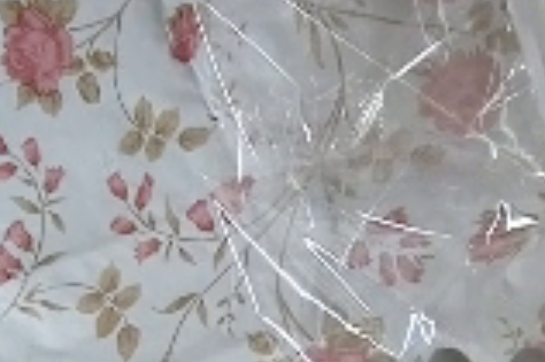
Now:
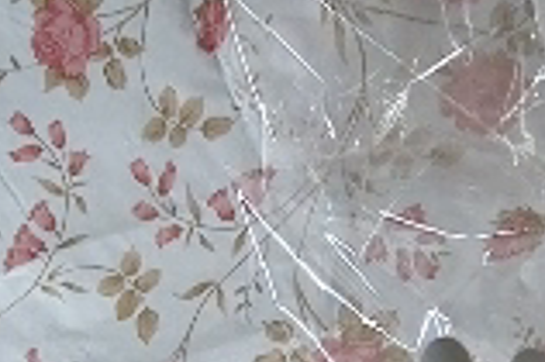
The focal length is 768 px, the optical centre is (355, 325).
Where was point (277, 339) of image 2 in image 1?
[261, 351]
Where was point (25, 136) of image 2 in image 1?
out of view
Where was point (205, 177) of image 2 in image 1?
[183, 189]
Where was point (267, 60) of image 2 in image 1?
[241, 67]
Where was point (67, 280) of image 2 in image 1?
[45, 299]
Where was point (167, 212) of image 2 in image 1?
[145, 225]
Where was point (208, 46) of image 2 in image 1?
[183, 56]
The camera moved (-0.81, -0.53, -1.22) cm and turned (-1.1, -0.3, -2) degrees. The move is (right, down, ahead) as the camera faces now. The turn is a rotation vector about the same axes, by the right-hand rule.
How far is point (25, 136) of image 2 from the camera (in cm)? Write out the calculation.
Match in image 1: out of view, so can't triangulate
Depth by eye: about 61.3 cm
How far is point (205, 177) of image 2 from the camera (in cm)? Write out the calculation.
Match in image 1: (183, 189)
Lens distortion: small, but non-square pixels can throw off triangulation
Depth by eye: about 59.9 cm
